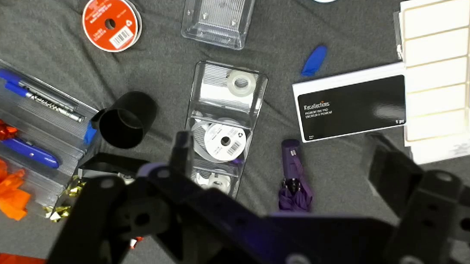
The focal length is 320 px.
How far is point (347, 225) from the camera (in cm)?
9.2
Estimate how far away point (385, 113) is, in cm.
60.8
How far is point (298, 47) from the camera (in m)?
0.576
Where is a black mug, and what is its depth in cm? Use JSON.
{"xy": [122, 122], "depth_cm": 63.4}
